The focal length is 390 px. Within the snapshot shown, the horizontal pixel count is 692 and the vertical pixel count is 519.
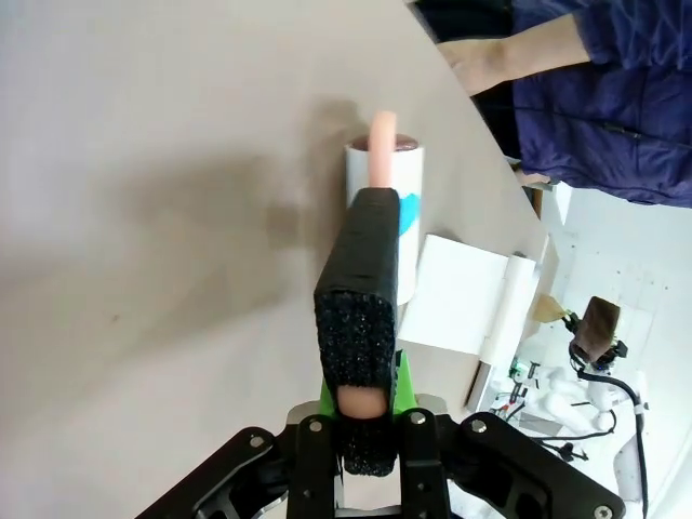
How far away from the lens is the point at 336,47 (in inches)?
7.53

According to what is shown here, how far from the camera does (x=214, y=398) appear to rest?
0.20 meters

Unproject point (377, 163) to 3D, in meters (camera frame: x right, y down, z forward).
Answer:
(0.012, -0.058, 0.189)

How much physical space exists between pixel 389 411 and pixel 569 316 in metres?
2.53

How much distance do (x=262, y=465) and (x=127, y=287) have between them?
9.4 cm

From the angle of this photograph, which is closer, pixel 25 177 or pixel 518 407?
pixel 25 177

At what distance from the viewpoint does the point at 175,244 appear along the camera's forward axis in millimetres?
154

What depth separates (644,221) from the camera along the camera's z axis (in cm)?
306.3

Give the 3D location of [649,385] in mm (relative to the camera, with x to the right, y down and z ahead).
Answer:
(2881, 1026, 2939)

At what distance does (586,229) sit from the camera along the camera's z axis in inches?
134.74

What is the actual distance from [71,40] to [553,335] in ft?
12.51

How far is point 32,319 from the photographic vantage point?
108 mm

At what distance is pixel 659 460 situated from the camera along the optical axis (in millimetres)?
2730

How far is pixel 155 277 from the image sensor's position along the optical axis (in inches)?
5.92

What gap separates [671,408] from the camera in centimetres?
275.6

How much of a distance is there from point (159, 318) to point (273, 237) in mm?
73

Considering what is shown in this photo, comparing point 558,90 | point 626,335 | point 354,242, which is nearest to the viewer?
point 354,242

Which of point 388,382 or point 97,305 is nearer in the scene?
point 388,382

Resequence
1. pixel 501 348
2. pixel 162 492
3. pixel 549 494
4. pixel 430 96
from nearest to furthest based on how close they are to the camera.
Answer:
pixel 549 494 < pixel 162 492 < pixel 430 96 < pixel 501 348

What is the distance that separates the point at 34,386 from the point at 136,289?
6.1 centimetres

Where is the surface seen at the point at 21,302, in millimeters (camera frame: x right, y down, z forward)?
(-118, 8, 103)

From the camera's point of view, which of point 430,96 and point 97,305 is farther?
point 430,96

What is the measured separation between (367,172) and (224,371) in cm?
13.5
